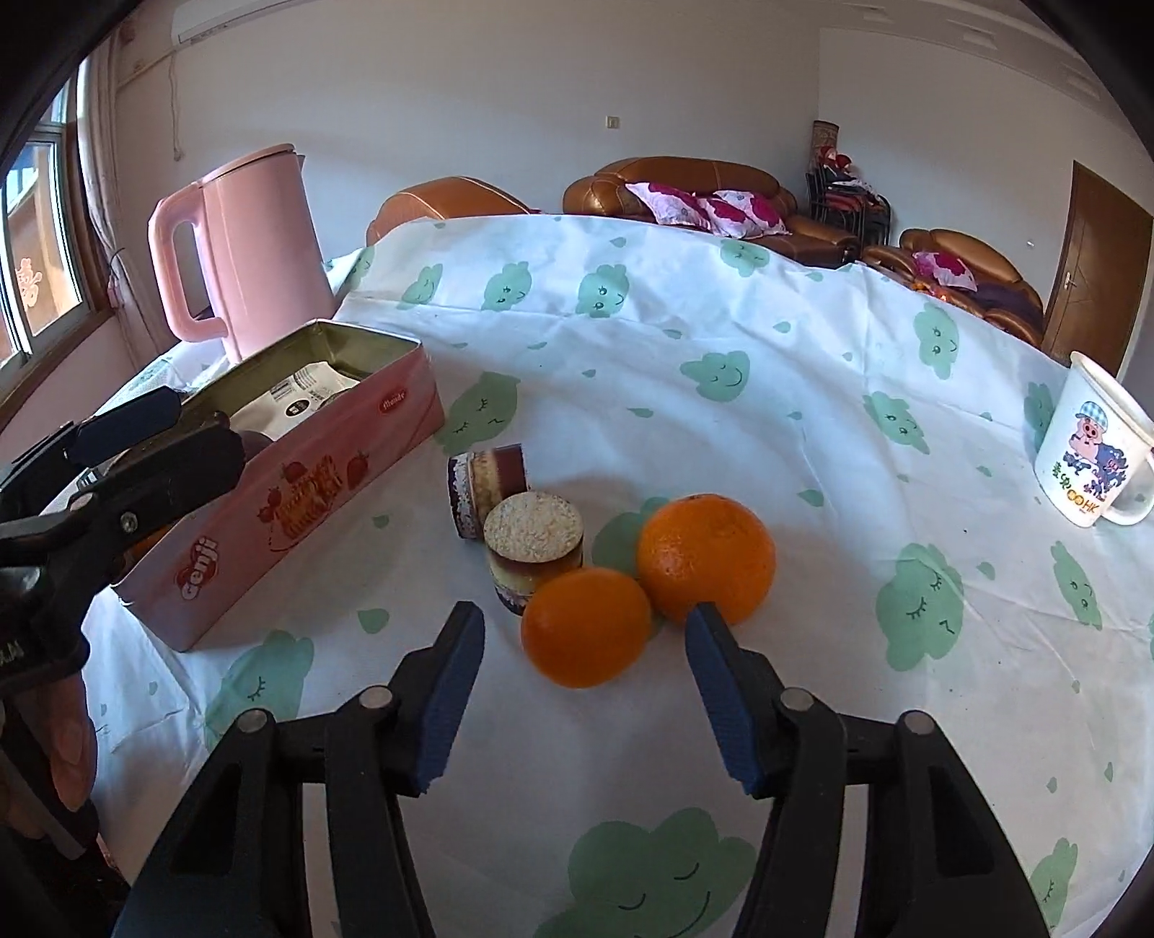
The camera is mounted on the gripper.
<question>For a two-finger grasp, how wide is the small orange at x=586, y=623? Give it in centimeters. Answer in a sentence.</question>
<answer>For the small orange at x=586, y=623, the width is 3.8 cm.</answer>
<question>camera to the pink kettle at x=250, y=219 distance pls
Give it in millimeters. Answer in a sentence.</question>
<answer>Seen from the camera, the pink kettle at x=250, y=219 lies at a depth of 265 mm.</answer>
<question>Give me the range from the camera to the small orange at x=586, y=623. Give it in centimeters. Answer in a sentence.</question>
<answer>The camera sees the small orange at x=586, y=623 at a depth of 11.8 cm.</answer>
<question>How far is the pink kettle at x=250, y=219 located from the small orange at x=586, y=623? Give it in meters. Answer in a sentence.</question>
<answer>The straight-line distance between the pink kettle at x=250, y=219 and the small orange at x=586, y=623 is 0.456 m.</answer>
